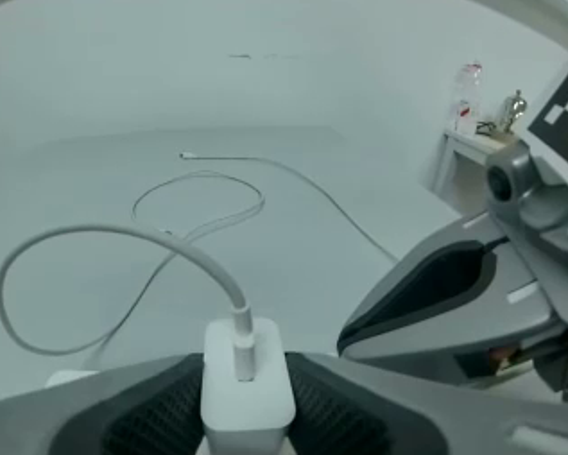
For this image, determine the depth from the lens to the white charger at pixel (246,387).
roughly 8.5 centimeters
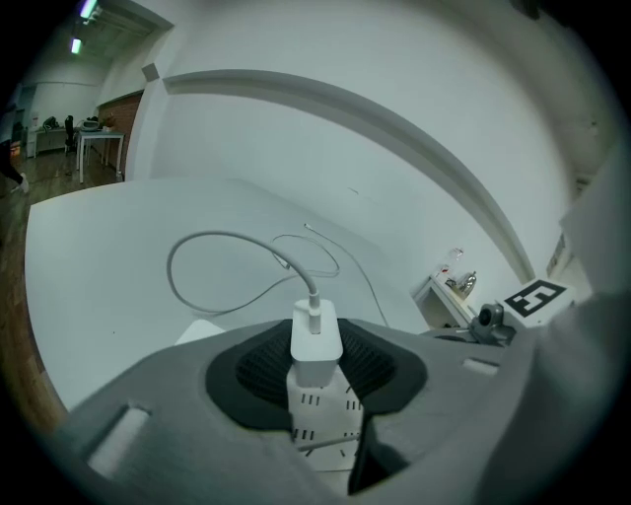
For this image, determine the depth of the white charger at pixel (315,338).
roughly 8.7 centimeters
